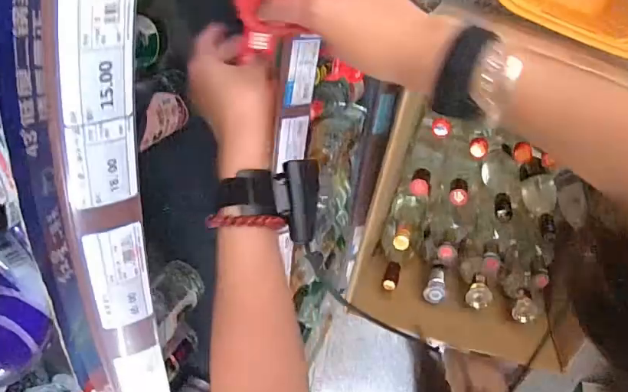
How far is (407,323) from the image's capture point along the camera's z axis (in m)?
0.846

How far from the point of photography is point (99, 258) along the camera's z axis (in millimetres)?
258

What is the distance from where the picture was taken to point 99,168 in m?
0.233

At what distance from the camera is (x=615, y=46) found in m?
0.558

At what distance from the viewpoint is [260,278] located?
0.341m

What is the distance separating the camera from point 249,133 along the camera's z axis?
0.365 meters
